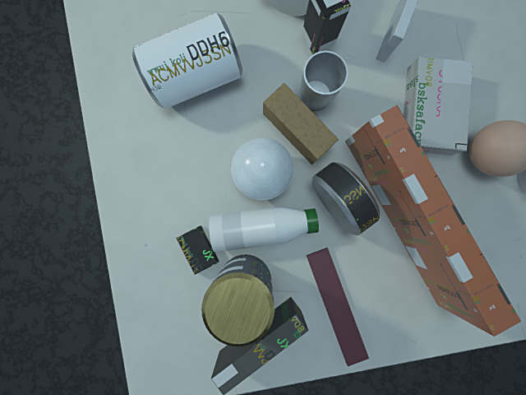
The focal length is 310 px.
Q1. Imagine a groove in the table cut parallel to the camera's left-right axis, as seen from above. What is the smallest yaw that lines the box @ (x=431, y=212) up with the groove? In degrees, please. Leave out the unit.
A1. 61

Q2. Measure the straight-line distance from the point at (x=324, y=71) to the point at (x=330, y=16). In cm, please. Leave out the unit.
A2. 6.1

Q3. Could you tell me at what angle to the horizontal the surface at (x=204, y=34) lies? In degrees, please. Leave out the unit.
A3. 4

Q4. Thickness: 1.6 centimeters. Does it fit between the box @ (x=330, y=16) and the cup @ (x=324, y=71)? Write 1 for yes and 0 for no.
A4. 1

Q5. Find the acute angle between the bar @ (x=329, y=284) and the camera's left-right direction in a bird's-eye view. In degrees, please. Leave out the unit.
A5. 70

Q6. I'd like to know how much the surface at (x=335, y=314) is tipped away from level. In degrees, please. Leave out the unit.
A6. 0

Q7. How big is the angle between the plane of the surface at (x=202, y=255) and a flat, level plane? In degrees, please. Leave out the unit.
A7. 0

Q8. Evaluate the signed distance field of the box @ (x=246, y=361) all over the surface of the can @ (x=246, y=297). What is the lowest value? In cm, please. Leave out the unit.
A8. 1.9

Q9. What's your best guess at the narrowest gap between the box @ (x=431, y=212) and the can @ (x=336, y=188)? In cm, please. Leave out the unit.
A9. 2.6

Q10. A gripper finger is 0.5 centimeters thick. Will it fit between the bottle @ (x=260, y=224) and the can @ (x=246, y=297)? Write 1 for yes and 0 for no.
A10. 1

